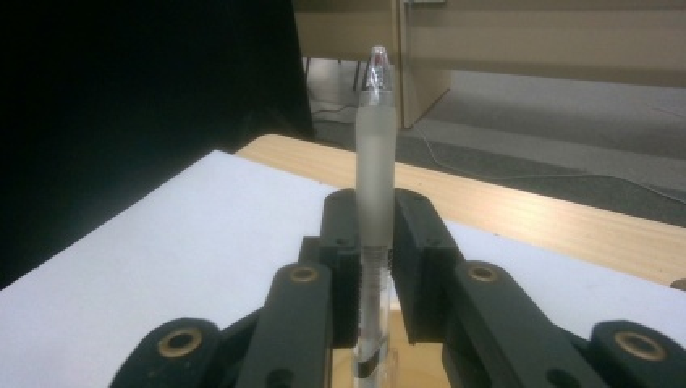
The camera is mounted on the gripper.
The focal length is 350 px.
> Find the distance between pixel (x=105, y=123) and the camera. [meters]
Approx. 0.735m
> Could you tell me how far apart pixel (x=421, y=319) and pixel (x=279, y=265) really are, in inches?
Approx. 10.2in
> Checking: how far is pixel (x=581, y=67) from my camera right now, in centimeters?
Approx. 127.8cm
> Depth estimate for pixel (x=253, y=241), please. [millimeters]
Approx. 352mm
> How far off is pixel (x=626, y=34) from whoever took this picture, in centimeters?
Approx. 115.9cm
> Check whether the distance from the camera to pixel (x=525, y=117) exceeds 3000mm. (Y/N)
N
